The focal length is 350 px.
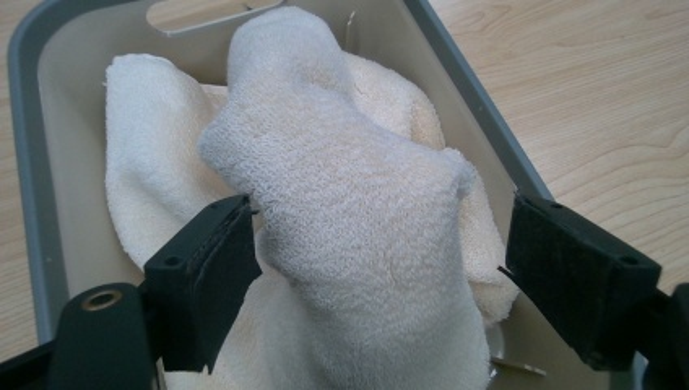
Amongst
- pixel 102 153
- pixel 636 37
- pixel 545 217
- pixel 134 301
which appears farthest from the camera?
pixel 636 37

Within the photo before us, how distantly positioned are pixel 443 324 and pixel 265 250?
0.06m

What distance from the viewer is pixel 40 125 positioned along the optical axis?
153mm

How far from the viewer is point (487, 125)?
0.16 meters

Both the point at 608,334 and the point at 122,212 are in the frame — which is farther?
the point at 122,212

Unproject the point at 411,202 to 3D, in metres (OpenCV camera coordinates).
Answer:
(0.020, 0.002, 0.108)

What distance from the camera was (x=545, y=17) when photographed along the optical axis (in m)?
0.30

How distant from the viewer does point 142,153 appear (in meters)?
0.16

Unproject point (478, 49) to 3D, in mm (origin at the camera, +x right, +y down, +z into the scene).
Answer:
(108, -117, 283)

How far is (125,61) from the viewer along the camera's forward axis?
191 mm

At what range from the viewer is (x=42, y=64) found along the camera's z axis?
169 millimetres

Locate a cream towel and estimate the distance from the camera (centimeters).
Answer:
[358, 219], 10.4 centimeters

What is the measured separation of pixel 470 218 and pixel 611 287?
0.343ft

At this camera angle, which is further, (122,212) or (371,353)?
(122,212)

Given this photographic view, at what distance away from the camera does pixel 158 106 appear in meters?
0.17

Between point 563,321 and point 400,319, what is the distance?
4.3 cm

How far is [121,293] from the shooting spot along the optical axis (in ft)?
0.21
